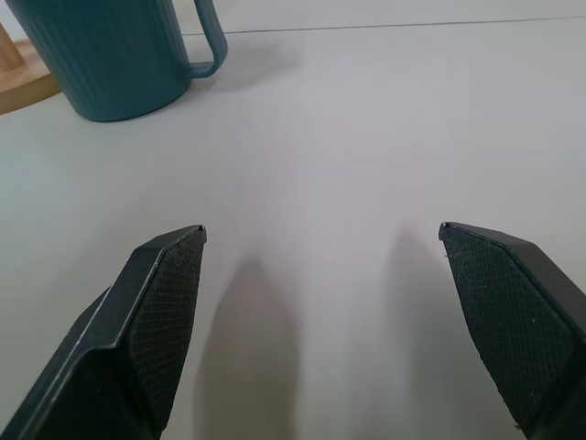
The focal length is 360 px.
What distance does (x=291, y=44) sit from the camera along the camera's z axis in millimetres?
259

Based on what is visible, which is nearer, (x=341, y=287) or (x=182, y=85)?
(x=341, y=287)

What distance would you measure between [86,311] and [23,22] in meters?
0.187

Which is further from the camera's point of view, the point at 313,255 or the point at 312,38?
the point at 312,38

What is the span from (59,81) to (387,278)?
0.204 metres

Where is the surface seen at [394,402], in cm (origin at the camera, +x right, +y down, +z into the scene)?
(2.7, 4.6, 9.0)

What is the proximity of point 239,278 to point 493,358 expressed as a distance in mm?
75

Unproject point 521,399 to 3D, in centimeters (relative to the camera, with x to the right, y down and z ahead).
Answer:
(4.3, 3.3, 6.6)

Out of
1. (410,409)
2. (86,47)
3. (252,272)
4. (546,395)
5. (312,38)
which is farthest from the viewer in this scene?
(312,38)

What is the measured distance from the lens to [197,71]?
216 mm

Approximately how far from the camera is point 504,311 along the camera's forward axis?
71mm

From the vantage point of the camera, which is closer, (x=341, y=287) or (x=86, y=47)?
(x=341, y=287)

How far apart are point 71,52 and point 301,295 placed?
16.9 centimetres

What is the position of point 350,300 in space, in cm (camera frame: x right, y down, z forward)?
(1.9, 2.5, 11.1)

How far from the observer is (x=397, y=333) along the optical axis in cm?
10.2

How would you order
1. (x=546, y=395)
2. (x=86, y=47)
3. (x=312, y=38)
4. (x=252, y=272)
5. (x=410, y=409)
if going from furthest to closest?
(x=312, y=38), (x=86, y=47), (x=252, y=272), (x=410, y=409), (x=546, y=395)

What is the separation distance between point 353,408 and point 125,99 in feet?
0.623

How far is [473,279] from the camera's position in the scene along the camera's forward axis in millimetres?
83

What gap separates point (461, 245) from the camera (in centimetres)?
8.8

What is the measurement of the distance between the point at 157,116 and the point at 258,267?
0.136m

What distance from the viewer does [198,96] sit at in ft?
0.730

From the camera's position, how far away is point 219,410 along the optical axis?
9.1 cm

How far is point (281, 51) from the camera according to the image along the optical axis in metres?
0.251
